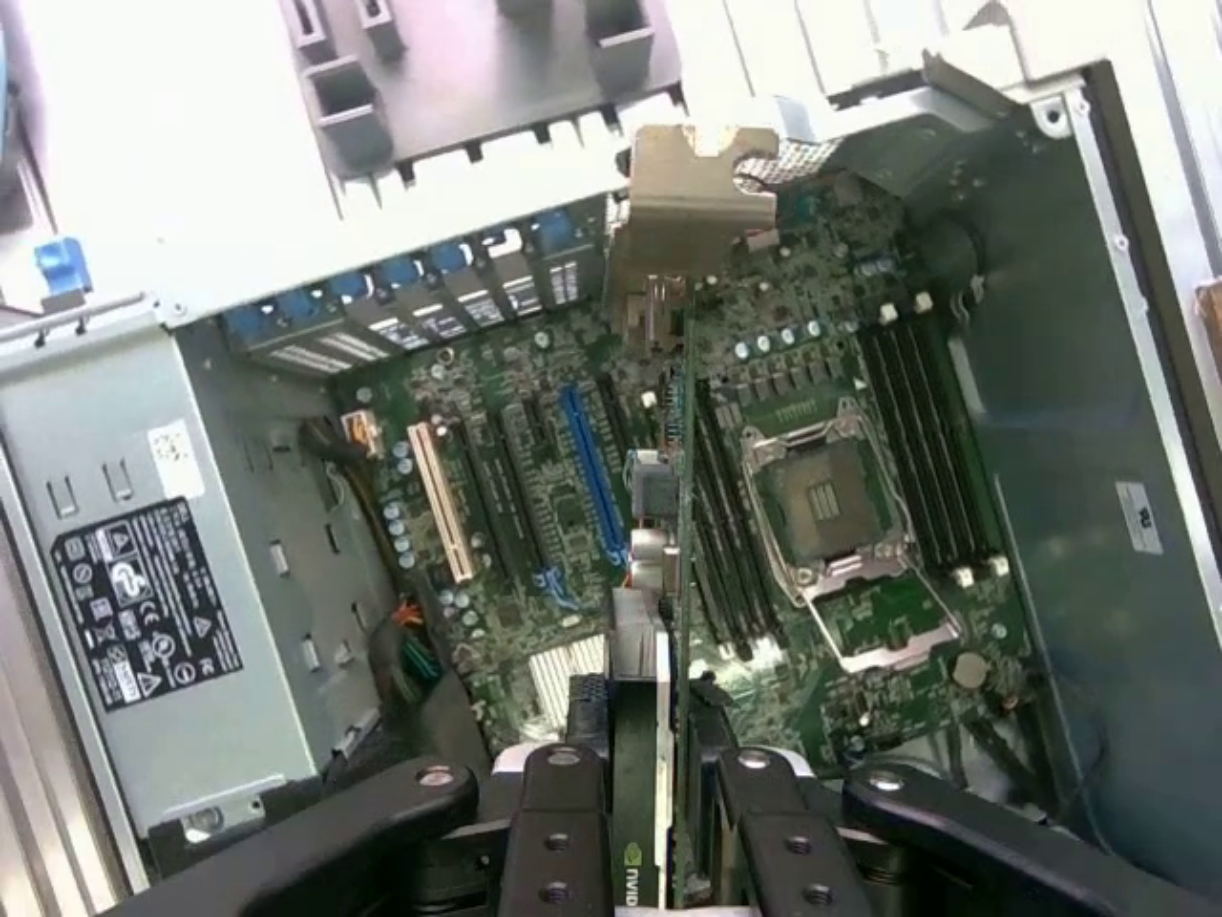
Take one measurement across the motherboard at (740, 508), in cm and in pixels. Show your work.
True size ≈ 31.0 cm
Endpoints: (433, 626), (966, 423)
Size in pixels = sqrt((966 - 433)^2 + (626 - 423)^2) = 570 px
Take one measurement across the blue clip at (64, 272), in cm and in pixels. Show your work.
True size ≈ 1.7 cm
Endpoints: (54, 241), (70, 290)
Size in pixels = sqrt((70 - 54)^2 + (290 - 241)^2) = 52 px
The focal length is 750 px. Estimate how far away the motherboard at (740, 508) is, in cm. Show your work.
Distance = focal length * true size / size in pixels = 750 * 31.0 / 570 = 40.8 cm
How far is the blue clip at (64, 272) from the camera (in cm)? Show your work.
Distance = focal length * true size / size in pixels = 750 * 1.7 / 52 = 24.5 cm
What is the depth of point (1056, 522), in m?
0.363
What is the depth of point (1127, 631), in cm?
33.1
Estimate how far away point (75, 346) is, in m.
0.254
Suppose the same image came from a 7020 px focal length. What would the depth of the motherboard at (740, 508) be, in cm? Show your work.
Distance = focal length * true size / size in pixels = 7020 * 31.0 / 570 = 381.8 cm
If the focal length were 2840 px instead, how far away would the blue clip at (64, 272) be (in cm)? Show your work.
Distance = focal length * true size / size in pixels = 2840 * 1.7 / 52 = 92.8 cm
